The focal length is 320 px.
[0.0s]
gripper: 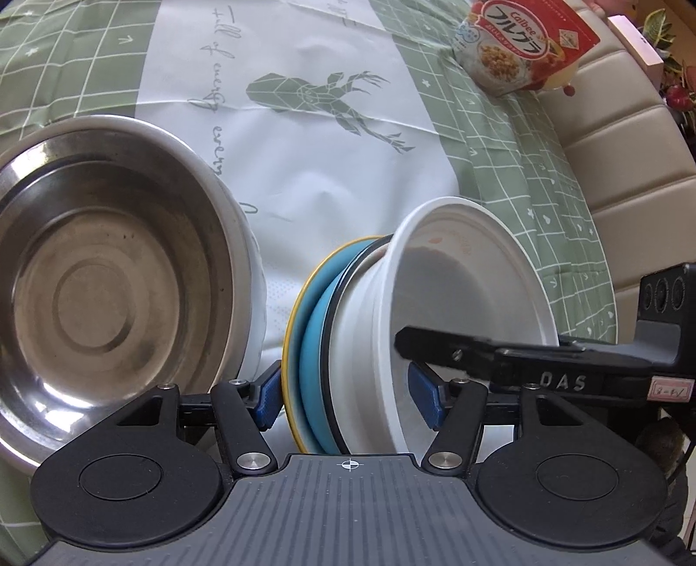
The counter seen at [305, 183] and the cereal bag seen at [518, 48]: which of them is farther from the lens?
The cereal bag

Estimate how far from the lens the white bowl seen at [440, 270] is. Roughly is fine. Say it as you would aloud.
Sixteen centimetres

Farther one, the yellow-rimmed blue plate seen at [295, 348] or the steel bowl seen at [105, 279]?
The steel bowl

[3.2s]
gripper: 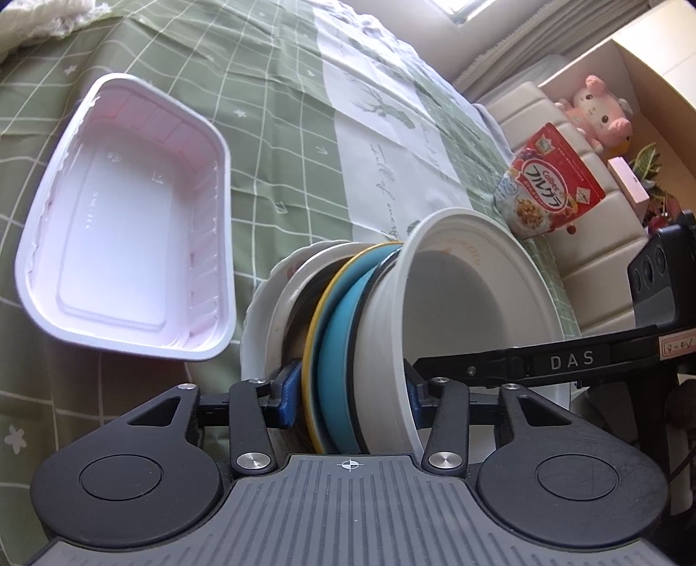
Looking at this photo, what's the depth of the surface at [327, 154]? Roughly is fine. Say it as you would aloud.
Thirty-three centimetres

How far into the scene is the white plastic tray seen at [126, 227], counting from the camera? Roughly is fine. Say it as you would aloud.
Sixteen centimetres

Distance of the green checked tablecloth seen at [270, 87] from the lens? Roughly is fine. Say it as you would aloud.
Thirty-two centimetres

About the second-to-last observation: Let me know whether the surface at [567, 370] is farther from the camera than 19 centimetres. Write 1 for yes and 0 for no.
0

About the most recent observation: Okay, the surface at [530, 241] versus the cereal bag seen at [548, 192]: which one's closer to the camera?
The cereal bag seen at [548, 192]

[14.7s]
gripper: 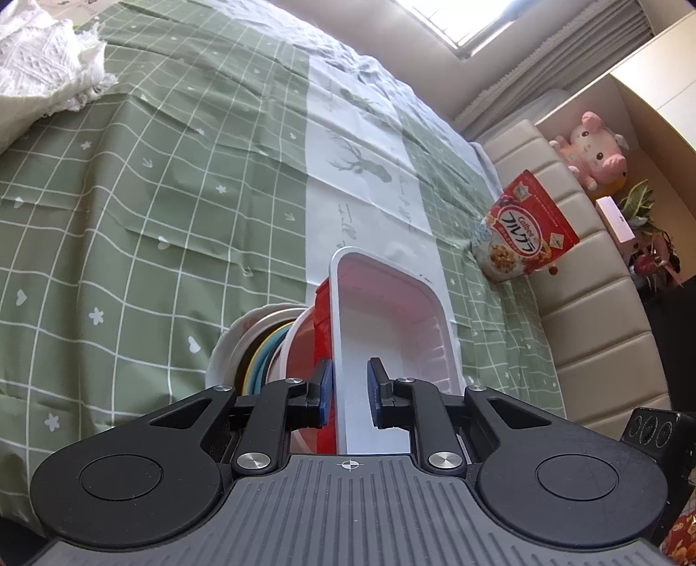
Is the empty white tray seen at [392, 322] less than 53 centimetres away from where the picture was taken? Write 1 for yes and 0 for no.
1

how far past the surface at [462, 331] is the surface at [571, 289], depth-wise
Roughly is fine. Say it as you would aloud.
Thirty centimetres

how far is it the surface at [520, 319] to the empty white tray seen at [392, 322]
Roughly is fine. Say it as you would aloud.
Sixty-eight centimetres

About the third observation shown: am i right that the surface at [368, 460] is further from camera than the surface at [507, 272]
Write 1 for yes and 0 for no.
0

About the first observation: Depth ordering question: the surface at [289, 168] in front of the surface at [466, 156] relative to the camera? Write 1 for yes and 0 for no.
1

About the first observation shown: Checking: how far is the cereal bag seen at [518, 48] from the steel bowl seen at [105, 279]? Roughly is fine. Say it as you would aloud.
Sixty-three centimetres

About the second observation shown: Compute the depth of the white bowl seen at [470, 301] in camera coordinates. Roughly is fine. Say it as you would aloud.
Seventeen centimetres

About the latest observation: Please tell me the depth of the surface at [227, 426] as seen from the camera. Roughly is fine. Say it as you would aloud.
Eight centimetres

